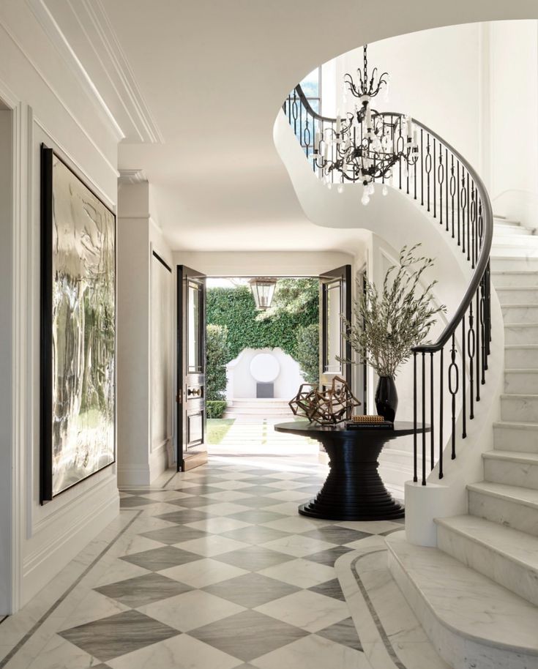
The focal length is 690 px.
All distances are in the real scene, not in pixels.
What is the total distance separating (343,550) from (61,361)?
2.17 meters

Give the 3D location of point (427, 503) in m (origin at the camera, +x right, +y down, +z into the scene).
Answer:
(0.88, 0.94, 3.86)

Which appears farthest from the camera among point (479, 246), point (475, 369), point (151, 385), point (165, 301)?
point (165, 301)

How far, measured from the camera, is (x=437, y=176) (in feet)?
26.5

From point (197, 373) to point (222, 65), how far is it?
210 inches

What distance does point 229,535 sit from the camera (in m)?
4.97

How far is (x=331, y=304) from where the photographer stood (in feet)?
31.8

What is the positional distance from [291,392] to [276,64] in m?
15.1

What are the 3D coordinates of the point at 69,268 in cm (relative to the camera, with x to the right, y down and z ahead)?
(-119, -39, 411)

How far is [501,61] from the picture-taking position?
8.56 metres

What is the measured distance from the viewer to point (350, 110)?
8.85 metres

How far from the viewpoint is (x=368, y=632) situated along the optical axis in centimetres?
306

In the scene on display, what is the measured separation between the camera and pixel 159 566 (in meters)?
4.17

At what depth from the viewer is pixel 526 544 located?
3219 millimetres

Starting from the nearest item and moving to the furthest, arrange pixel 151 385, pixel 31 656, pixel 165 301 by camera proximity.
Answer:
pixel 31 656 < pixel 151 385 < pixel 165 301

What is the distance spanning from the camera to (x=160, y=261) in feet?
27.8

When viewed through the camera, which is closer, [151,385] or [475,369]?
[475,369]

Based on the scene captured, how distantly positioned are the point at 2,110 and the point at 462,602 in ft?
9.96

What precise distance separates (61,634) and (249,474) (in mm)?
5019

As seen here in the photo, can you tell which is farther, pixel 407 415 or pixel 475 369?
pixel 407 415

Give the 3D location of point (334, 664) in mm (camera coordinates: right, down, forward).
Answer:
(258, 1297, 2719)

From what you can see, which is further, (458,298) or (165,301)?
(165,301)

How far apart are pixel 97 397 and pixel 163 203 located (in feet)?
10.9
